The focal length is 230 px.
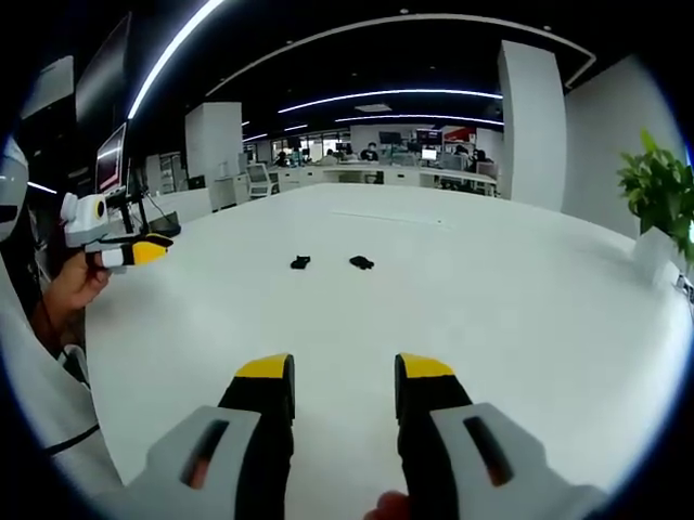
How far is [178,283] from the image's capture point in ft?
0.891

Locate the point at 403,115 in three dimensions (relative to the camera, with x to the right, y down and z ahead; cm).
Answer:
(152.5, -375.7, 506.2)

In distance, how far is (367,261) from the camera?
1.004 ft

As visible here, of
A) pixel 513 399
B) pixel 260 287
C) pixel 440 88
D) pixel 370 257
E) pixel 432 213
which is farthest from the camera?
pixel 440 88

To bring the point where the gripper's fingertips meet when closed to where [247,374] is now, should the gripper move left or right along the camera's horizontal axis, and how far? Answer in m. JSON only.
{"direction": "left", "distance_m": 0.053}

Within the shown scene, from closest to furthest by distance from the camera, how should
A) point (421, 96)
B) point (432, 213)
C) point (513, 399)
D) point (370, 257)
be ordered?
1. point (513, 399)
2. point (370, 257)
3. point (432, 213)
4. point (421, 96)

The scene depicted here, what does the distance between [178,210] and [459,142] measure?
19.852ft

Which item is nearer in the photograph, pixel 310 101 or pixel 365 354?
pixel 365 354

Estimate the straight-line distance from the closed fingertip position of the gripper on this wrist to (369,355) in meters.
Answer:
0.045

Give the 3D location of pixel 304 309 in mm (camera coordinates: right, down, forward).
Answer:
(-42, 53, 224)

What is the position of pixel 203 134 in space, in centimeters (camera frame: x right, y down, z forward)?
(-293.9, -252.1, 351.8)

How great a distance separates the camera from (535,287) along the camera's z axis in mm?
224

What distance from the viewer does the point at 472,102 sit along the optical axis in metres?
3.964

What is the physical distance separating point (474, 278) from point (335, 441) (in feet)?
0.801

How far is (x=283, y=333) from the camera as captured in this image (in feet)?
0.632

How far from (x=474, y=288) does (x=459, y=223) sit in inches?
10.87

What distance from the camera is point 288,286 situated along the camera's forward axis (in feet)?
0.863

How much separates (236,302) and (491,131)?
21.878 ft

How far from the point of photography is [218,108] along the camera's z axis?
356.9cm

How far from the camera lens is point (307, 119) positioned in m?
5.137

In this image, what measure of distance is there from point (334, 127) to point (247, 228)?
5.848 m

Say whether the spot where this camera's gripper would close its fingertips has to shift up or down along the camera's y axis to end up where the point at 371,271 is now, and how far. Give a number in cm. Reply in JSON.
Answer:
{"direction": "up", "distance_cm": 3.7}

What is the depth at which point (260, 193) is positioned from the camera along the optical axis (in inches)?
126.19

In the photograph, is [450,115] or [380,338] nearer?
[380,338]

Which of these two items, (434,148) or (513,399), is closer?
(513,399)

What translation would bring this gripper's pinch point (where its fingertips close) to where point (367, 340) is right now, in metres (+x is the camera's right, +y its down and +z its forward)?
(0.006, 0.015, 0.055)

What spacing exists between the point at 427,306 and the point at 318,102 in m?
5.764
